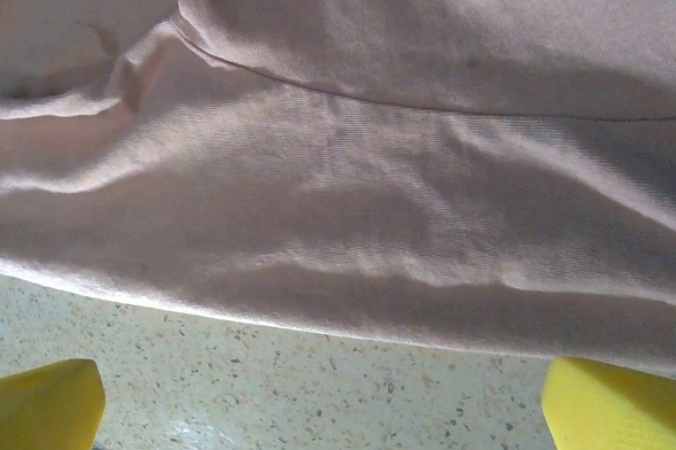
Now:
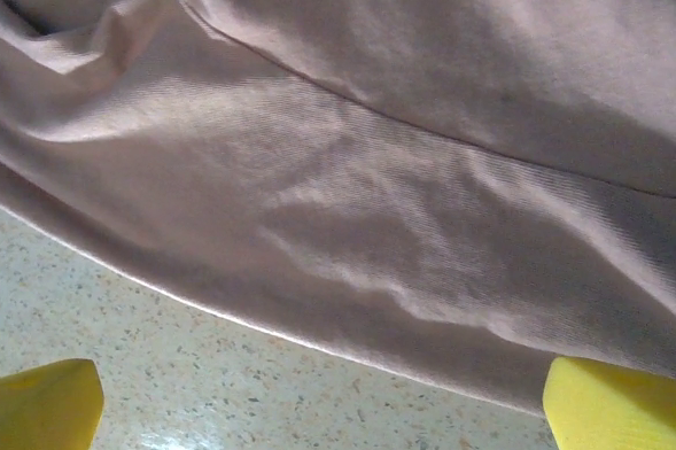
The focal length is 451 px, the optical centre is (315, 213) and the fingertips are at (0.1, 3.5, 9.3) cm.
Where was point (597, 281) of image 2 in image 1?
[590, 211]
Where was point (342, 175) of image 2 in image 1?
[343, 164]
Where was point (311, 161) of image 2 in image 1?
[314, 158]
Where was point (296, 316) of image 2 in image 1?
[321, 307]
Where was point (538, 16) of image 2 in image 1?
out of view
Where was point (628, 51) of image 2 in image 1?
out of view
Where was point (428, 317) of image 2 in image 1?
[445, 282]
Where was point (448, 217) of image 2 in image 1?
[444, 182]
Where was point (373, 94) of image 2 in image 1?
[358, 85]
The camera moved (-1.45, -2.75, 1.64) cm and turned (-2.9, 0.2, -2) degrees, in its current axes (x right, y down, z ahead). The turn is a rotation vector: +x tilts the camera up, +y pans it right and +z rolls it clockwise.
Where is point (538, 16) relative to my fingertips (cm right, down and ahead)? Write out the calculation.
Same point in image 1: out of view, so can't triangulate
Depth by eye ≈ 11.4 cm
Right of the camera = (x − centre x) × depth / focal length = (538 − 315) × 11.4 / 451 = 5.6 cm
Down from the camera = (y − centre y) × depth / focal length = (16 − 213) × 11.4 / 451 = -5.0 cm
Offset = (right, down, depth) − fingertips = (5.6, -5.0, 11.4) − (0.1, 3.5, 9.3) = (5.5, -8.5, 2.1) cm
Between the fingers? no
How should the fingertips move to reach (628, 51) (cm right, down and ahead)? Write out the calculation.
Same point in image 1: out of view, so can't triangulate
Depth by eye ≈ 10.9 cm
Right of the camera ≈ 7.7 cm
Down from the camera ≈ -4.0 cm
Offset = (right, down, depth) − fingertips = (7.7, -4.0, 10.9) − (0.1, 3.5, 9.3) = (7.6, -7.5, 1.6) cm
Between the fingers? no
